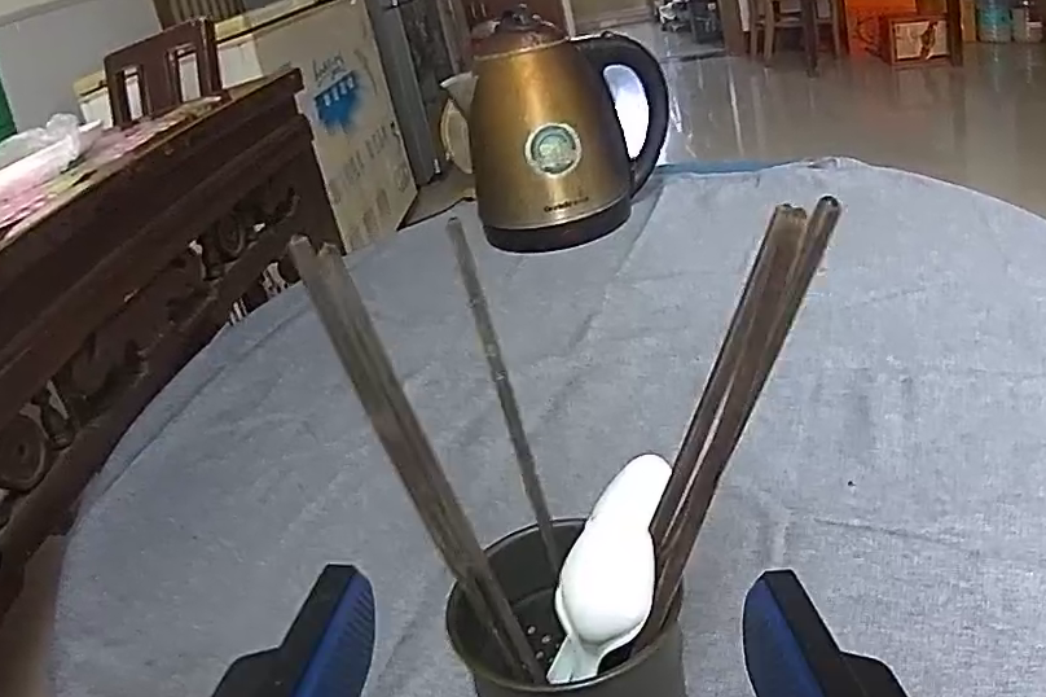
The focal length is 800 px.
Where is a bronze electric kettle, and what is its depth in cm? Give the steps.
Location: (554, 180)
Endpoints: (557, 249), (573, 39)
Apparent size = sqrt((573 - 557)**2 + (249 - 39)**2) = 211 px
Real size ~ 20.9 cm
Distance = focal length * real size / apparent size = 800 * 20.9 / 211 = 79.2 cm
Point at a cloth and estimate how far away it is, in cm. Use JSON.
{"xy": [993, 455], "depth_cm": 40.7}
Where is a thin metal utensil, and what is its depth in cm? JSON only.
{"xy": [548, 531], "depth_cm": 29.1}
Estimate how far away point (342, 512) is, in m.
0.49
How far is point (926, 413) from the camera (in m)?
0.45
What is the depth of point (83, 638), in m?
0.42
